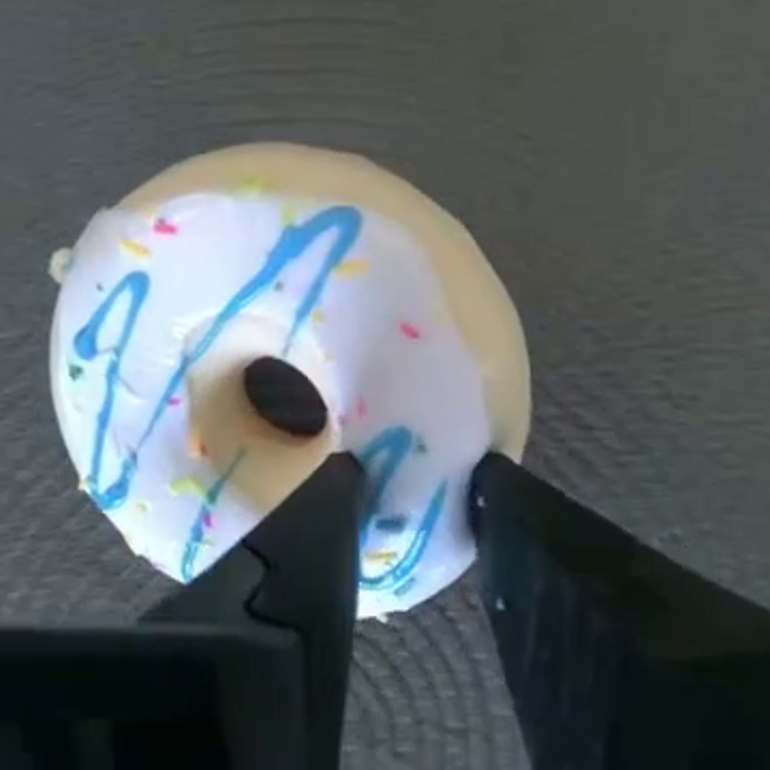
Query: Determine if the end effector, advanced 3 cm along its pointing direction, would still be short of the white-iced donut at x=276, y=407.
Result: no
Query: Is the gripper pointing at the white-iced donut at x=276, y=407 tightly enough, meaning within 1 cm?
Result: no
